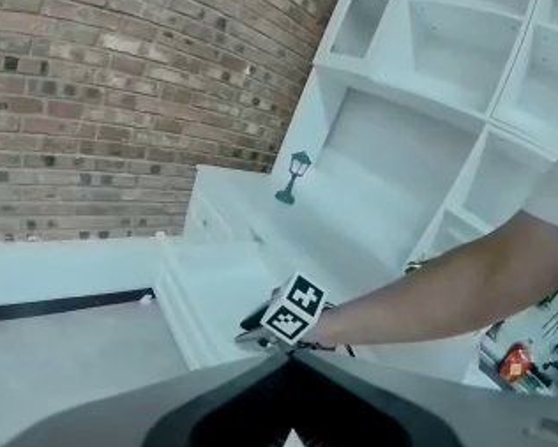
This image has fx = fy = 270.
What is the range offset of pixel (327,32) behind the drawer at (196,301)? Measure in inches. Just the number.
19.9

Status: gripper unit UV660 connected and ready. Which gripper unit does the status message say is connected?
UV660

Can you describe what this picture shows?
A person's arm with a marker cube at the wrist reaches over white furniture with shelves, beside a brick wall and a small lantern-style lamp.

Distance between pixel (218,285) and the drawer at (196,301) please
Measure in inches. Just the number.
8.4

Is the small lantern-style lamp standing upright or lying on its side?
Standing upright

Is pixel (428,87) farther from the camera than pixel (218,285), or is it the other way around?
pixel (428,87)

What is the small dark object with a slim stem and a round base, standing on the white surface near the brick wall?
It is a small lamp shaped like a street lantern.

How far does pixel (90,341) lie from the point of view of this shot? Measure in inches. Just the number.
36.9

